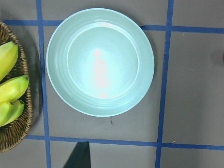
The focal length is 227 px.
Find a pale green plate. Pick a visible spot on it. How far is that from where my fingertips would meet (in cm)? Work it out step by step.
Where the fingertips would meet: at (157, 145), depth ≈ 15.9 cm
Pale green plate: at (100, 61), depth ≈ 42.7 cm
Ahead = object depth − fingertip depth = 42.7 − 15.9 = 26.8 cm
Right of the fingertips ≈ -8.8 cm
Down from the fingertips ≈ -9.4 cm
Straight-line distance = √(ahead² + right² + down²) = √(26.8² + (-8.8)² + (-9.4)²) = 29.7 cm
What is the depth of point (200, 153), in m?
0.48
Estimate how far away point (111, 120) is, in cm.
46.6
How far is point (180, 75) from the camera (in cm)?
43.7
